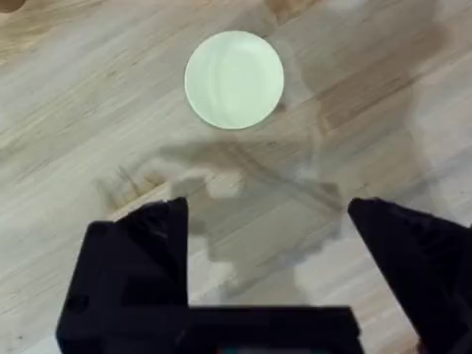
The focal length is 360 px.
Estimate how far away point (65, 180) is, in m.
0.436
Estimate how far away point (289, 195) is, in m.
0.418
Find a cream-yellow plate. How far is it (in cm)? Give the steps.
Pixel: (234, 80)
Opposite edges: (184, 80), (284, 80)
Size in pixels = 284 - 184 = 100 px
True size ≈ 11.6 cm
Distance = focal length · true size / size in pixels = 360 · 11.6 / 100 = 41.8 cm
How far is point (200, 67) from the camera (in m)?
0.420
